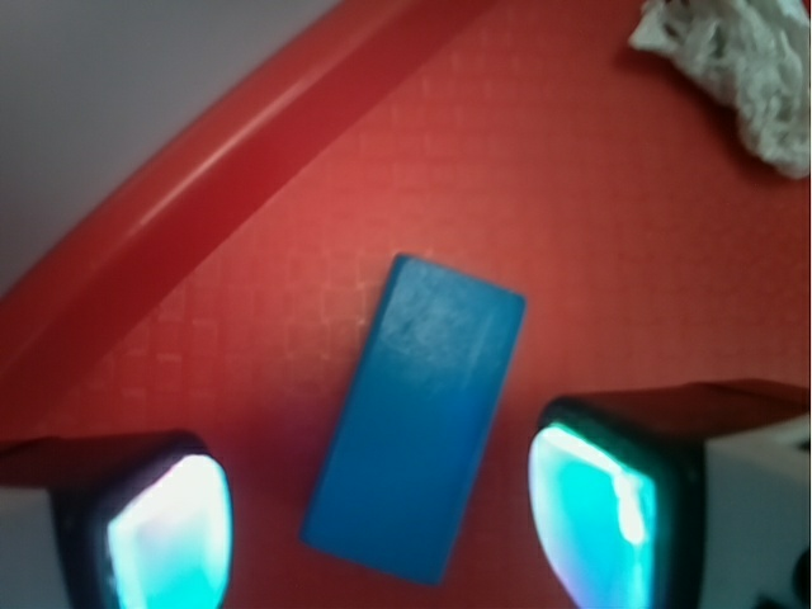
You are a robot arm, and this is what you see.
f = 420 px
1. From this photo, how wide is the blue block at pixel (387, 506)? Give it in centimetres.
~2.9 centimetres
